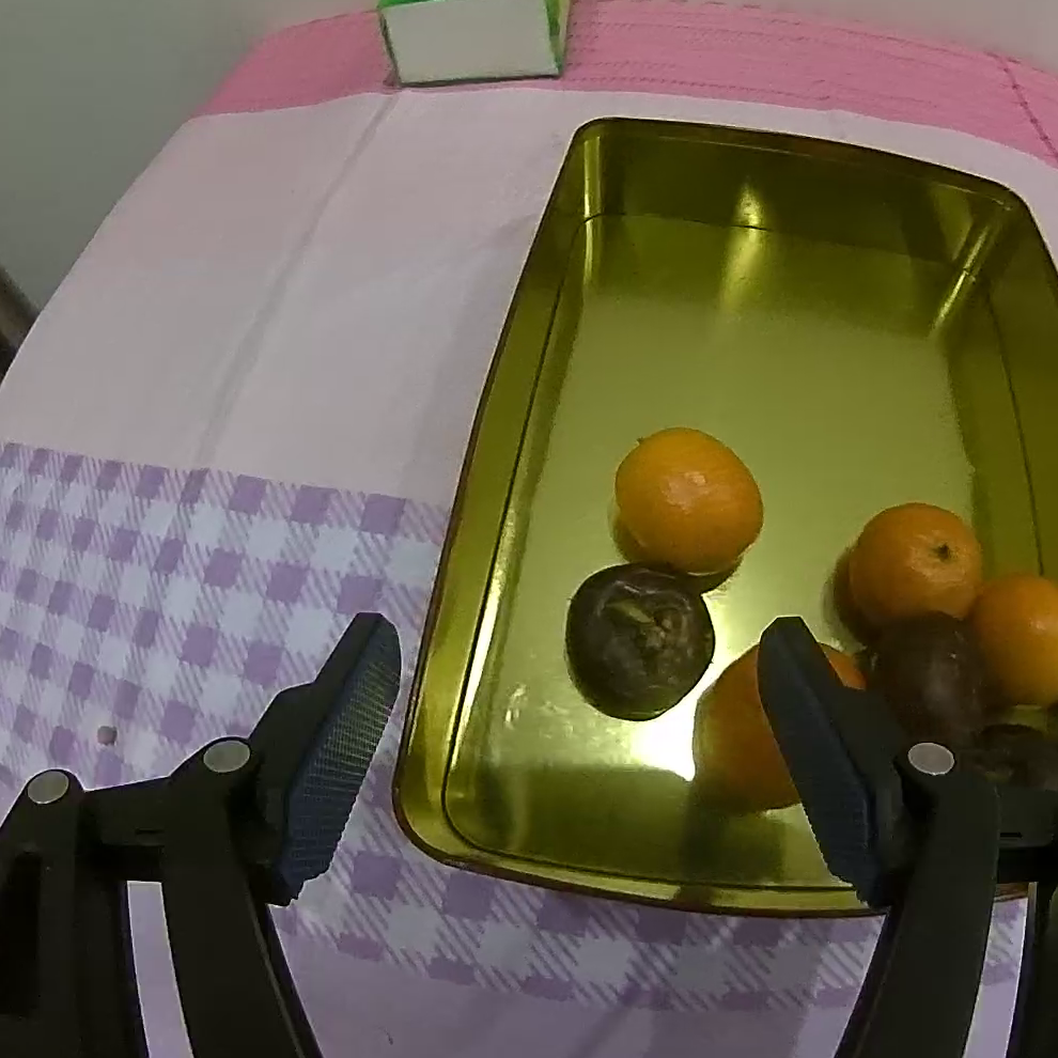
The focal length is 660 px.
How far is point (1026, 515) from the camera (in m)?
0.184
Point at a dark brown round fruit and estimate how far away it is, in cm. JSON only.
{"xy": [640, 637], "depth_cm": 15.2}
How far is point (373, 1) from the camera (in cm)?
39.5
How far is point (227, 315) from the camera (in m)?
0.245
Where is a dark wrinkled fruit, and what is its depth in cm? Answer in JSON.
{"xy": [926, 666], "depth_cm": 12.4}
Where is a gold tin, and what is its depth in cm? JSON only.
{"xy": [867, 319], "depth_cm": 22.6}
